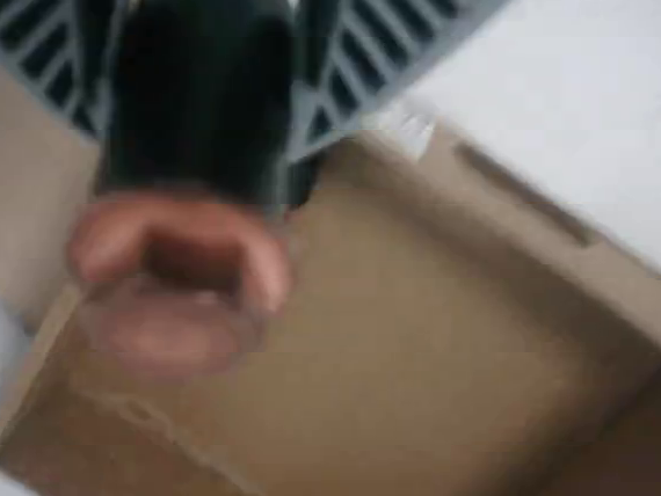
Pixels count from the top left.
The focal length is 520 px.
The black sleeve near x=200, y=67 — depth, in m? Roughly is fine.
approximately 0.08 m

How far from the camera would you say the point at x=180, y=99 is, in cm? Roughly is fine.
approximately 8 cm

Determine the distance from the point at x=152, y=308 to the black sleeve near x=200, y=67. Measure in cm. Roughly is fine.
approximately 4 cm

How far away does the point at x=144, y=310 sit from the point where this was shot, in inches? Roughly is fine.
approximately 3 in

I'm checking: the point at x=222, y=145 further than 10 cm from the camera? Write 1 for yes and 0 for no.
0

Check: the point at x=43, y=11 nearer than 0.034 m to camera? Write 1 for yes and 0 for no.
0

